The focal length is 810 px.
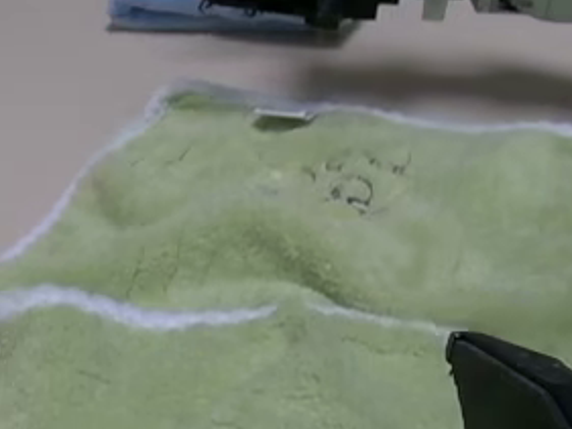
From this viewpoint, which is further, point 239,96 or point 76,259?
point 239,96

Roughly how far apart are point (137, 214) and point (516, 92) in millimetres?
223

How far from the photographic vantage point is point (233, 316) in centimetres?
28.6

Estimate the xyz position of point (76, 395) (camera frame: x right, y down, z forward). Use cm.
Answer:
(-6.5, 5.7, 24.3)

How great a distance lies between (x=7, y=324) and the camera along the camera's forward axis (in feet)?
0.819

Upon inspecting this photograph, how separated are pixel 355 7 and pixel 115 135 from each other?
0.442 ft

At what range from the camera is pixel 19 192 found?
14.31 inches

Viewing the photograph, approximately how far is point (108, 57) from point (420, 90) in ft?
0.604

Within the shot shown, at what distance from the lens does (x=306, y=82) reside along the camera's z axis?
46.5cm

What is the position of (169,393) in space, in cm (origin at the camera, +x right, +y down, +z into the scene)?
(-3.7, 5.8, 25.4)

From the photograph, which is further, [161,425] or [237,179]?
[237,179]

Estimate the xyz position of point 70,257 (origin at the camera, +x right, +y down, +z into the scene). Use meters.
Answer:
(-0.086, 0.017, 0.313)

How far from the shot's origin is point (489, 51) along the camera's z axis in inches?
19.55

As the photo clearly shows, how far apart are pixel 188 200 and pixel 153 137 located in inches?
2.32

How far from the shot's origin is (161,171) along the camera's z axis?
0.370 meters

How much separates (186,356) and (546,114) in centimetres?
25.0

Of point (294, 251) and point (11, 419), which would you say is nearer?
point (11, 419)

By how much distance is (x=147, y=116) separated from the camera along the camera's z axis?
41.7 cm

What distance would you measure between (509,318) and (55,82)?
29.1cm

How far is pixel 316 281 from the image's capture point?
0.315 m

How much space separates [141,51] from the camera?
497 mm
